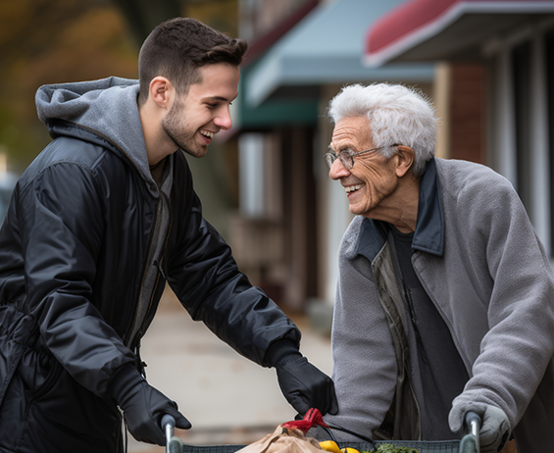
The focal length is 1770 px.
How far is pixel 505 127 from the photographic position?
16.6m

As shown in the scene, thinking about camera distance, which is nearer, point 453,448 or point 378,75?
point 453,448

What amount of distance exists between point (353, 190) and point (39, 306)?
161cm

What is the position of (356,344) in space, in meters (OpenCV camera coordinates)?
(0.29, 0.43, 6.39)

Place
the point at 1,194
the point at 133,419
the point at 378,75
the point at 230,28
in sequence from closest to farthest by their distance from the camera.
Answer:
the point at 133,419 → the point at 378,75 → the point at 1,194 → the point at 230,28

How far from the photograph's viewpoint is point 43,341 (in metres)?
5.30

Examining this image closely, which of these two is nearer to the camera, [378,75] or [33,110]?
[378,75]

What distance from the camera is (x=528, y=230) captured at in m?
5.67

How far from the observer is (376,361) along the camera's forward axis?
630 cm

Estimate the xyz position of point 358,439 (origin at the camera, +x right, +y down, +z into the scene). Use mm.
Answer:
(286, 749, 6205)

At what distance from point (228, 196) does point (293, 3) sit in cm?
749

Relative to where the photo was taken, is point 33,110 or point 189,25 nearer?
point 189,25

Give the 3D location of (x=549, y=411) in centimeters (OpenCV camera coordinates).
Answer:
(90, 61, 582)

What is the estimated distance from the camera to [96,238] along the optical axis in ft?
17.4

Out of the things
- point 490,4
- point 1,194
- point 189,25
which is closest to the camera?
point 189,25

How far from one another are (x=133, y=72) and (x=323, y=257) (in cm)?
3770

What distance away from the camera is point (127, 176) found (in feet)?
18.4

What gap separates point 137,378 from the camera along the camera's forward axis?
4957mm

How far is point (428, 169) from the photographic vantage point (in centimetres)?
620

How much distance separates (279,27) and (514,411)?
2257 centimetres

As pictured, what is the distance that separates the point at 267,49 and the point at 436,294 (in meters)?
21.3

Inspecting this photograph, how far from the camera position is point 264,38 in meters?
27.6

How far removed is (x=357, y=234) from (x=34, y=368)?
160 cm
